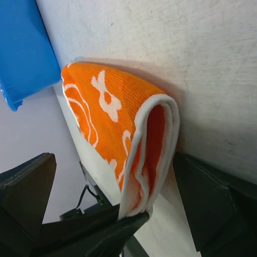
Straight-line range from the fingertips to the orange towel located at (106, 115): 3 inches.
